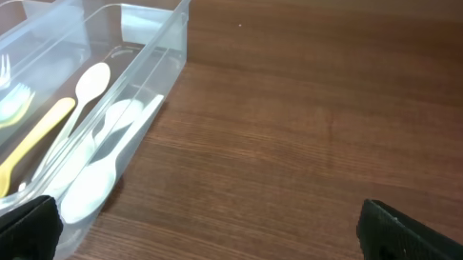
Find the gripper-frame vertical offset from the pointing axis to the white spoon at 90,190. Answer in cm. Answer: Shift 10.7 cm down.
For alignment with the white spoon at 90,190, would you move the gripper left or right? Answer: Hmm, left.
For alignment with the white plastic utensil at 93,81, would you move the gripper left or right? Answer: Hmm, left.
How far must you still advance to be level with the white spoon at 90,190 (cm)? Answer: Estimated 13.3 cm.
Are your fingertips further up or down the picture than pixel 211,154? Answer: The fingertips are further down in the picture.
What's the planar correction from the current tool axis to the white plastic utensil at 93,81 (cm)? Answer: You'd move 14.1 cm left and 6.3 cm down.
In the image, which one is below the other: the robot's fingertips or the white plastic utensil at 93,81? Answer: The robot's fingertips appear below the white plastic utensil at 93,81 in the image.
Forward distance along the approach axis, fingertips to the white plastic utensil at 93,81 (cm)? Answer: Still 27.5 cm.
